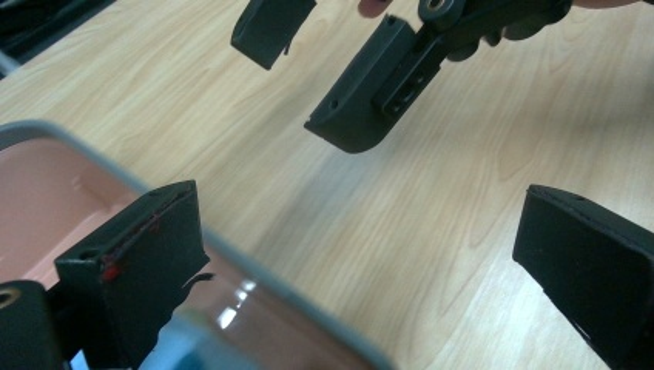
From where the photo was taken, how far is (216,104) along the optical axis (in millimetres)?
302

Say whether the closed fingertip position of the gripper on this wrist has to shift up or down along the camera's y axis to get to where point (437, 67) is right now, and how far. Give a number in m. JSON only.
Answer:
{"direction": "up", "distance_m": 0.042}

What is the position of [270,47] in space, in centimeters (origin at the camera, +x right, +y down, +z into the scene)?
(-2.7, -6.7, 16.3)

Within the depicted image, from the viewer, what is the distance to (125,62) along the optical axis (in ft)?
1.13

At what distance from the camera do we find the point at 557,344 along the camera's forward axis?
18.5 cm

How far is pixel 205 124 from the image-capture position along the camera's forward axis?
29.1cm

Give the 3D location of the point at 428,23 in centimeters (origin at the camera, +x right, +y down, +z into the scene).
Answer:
(3.0, -4.6, 9.6)

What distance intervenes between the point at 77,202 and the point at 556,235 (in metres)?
0.28

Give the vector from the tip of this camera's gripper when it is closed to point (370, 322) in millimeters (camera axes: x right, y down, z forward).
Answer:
(17, 76, 87)

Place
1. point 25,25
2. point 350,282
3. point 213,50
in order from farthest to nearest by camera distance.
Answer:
point 25,25 > point 213,50 > point 350,282

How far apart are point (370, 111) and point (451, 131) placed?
0.615 ft

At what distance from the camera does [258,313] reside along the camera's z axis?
20.6cm

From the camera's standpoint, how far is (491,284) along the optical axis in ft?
0.67

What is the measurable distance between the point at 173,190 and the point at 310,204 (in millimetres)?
169

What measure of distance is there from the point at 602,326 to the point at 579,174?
0.708 ft

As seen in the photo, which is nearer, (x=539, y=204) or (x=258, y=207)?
(x=539, y=204)

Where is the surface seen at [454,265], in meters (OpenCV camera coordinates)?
(0.082, 0.052, 0.212)

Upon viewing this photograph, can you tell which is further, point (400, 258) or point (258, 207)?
point (258, 207)

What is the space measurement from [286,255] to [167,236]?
0.527 ft

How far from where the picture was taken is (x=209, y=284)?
21.7 centimetres

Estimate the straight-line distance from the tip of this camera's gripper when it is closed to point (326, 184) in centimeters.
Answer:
13.9

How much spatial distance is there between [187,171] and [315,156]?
10.3 cm

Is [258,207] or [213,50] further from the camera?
[213,50]

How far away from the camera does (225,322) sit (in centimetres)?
20.4

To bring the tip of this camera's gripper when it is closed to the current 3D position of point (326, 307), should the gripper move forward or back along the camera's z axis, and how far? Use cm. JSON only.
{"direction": "forward", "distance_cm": 9.4}

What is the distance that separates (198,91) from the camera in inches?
12.31

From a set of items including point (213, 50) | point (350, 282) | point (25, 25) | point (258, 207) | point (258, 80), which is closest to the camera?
point (350, 282)
